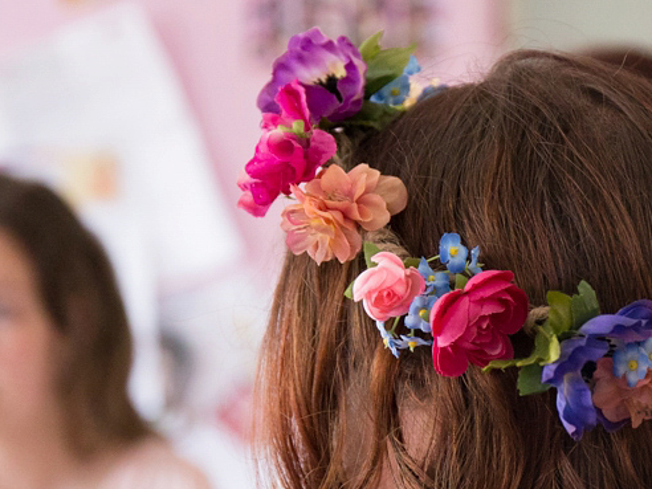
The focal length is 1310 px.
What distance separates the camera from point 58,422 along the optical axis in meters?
1.75

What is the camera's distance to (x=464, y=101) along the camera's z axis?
2.42ft

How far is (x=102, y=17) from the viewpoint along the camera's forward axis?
204 cm

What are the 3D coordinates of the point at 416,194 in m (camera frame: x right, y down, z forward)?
(0.05, -0.03, 0.71)

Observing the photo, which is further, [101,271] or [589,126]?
[101,271]

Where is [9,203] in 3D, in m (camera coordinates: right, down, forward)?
(-0.40, -0.05, 1.74)

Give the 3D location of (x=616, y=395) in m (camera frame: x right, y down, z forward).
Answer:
(0.14, 0.07, 0.63)

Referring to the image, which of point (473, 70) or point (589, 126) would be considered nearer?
point (589, 126)

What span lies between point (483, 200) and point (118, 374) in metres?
1.16

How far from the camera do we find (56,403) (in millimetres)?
1741

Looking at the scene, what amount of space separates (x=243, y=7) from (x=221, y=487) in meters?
0.73

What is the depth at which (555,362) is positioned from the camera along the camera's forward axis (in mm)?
623

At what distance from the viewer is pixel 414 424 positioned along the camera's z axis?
69cm

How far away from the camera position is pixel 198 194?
2023 mm

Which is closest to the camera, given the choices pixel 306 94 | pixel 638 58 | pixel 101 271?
pixel 306 94

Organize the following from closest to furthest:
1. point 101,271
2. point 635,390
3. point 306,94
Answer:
point 635,390 → point 306,94 → point 101,271

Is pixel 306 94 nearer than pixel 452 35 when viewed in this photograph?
Yes

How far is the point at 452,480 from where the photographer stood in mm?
672

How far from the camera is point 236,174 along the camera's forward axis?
2.01 m

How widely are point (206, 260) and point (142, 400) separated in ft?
0.76

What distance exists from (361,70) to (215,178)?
127 centimetres

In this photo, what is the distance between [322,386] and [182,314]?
132 centimetres

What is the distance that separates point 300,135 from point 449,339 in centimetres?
18
